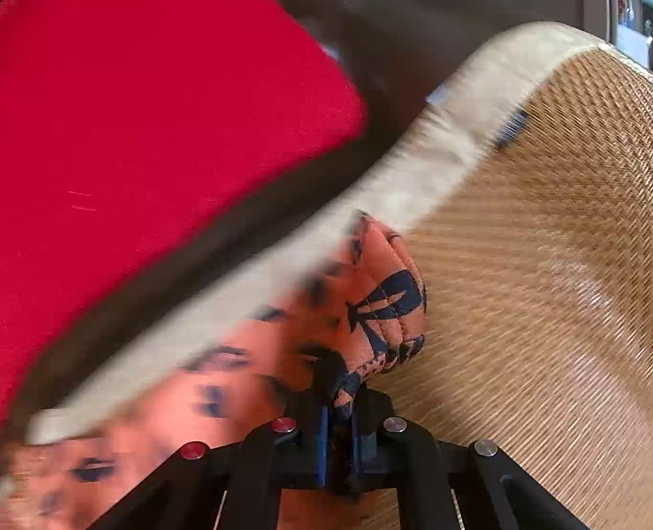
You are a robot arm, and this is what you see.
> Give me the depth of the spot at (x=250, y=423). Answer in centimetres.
10.2 centimetres.
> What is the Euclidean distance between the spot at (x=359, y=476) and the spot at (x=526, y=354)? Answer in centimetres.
8.5 centimetres.
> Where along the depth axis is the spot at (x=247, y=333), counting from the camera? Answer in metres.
0.121 metres.
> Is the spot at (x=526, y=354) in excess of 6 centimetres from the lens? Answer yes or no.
Yes.
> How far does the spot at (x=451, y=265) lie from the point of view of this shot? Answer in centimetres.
12.5 centimetres.
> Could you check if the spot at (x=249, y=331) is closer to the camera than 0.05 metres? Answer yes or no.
No.
